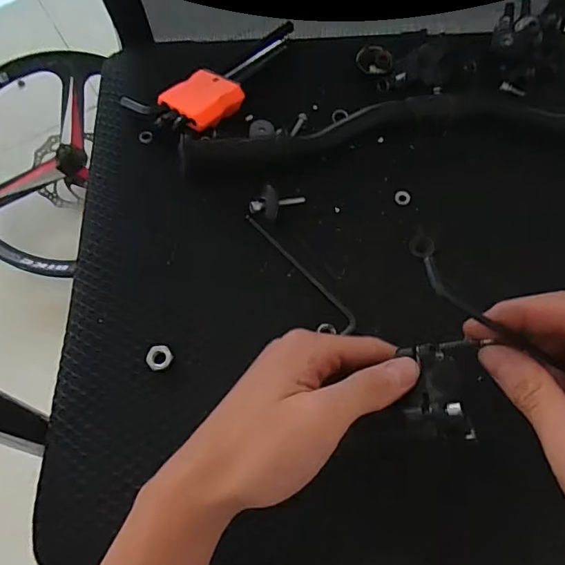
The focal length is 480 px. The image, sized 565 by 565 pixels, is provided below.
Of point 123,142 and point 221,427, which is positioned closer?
point 221,427

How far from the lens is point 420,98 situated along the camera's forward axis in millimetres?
396

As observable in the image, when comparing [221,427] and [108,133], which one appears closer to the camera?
[221,427]

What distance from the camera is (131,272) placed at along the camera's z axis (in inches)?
14.09

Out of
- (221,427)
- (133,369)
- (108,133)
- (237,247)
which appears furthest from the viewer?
(108,133)

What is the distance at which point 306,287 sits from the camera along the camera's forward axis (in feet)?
1.164

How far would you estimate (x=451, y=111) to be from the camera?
0.389m

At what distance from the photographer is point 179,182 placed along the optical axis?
0.372m

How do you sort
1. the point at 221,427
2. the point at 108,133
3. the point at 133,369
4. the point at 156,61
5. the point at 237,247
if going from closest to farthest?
the point at 221,427
the point at 133,369
the point at 237,247
the point at 108,133
the point at 156,61

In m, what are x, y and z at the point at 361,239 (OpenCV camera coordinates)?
(0.061, -0.033, 0.368)

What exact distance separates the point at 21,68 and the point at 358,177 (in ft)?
2.476

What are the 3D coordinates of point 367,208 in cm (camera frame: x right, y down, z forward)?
(6.7, -5.8, 37.8)

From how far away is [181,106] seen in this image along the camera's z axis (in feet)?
1.247

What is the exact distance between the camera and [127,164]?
0.394 metres

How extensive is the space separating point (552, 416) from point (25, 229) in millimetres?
868

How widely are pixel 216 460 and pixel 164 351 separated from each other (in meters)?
0.136

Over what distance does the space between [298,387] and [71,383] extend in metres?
0.190

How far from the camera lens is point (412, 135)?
39.6 centimetres

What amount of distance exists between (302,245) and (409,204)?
91 mm

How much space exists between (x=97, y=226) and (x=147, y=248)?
50mm

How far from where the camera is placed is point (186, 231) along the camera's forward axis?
0.369 metres

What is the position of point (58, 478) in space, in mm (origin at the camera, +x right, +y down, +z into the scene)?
(-148, 129, 314)

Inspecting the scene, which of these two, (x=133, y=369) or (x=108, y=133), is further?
(x=108, y=133)
